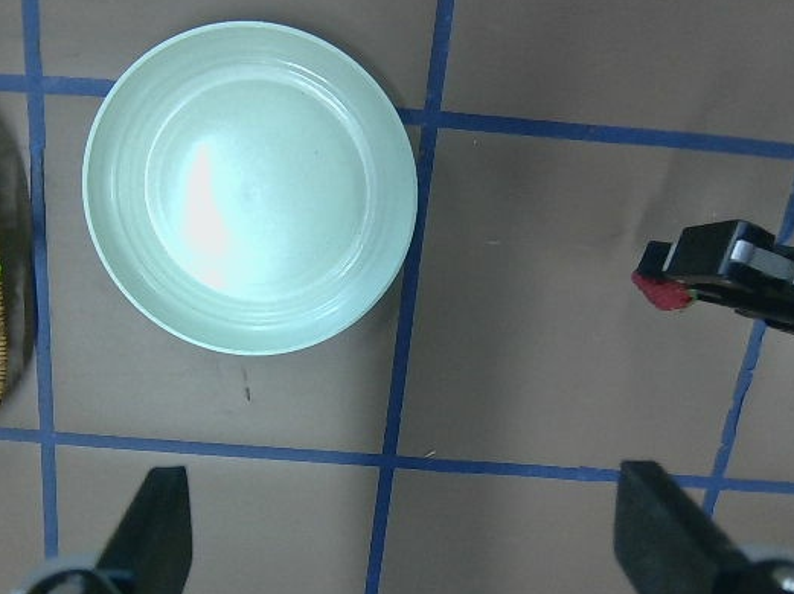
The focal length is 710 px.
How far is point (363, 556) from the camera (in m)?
0.533
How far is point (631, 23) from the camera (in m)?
0.420
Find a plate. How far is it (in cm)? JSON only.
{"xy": [249, 185], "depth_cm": 44.1}
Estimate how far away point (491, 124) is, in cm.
43.7
